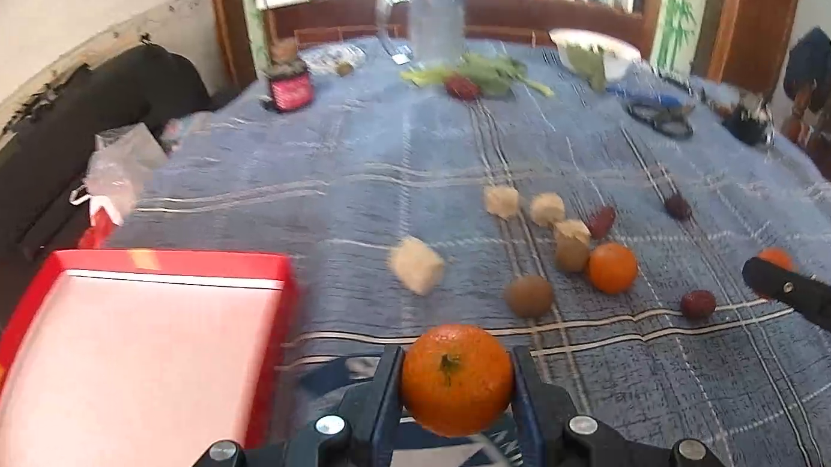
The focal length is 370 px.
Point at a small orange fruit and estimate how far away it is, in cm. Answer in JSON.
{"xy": [455, 374], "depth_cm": 9.5}
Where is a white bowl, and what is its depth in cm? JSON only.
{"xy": [618, 50], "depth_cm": 51.4}
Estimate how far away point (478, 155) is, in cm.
31.8
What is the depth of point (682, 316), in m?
0.202
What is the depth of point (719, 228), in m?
0.263
